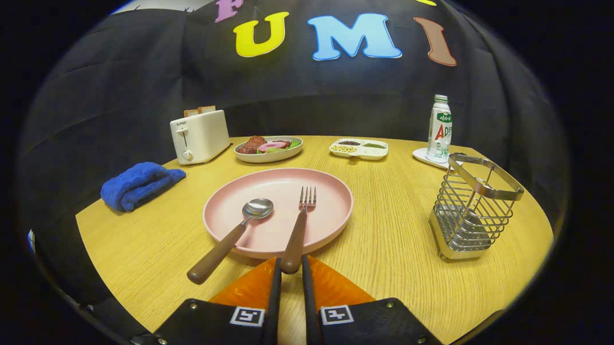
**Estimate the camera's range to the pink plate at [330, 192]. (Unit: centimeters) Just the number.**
30.0

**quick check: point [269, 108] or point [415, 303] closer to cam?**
point [415, 303]

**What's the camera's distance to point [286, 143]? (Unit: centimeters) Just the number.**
56.2

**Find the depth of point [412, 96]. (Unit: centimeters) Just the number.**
57.2

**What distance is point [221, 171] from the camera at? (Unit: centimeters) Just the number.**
45.9

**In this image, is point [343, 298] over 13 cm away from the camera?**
no

